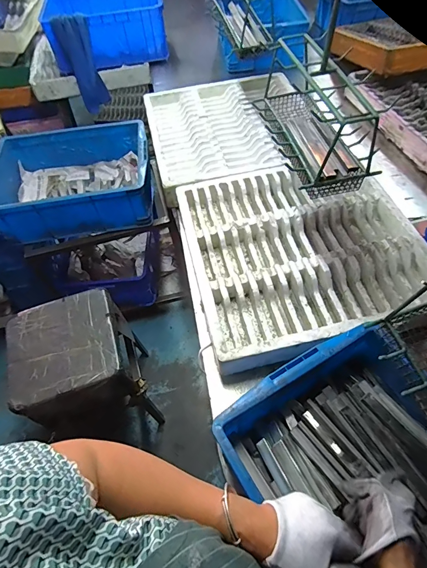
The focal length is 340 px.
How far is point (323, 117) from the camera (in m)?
0.604
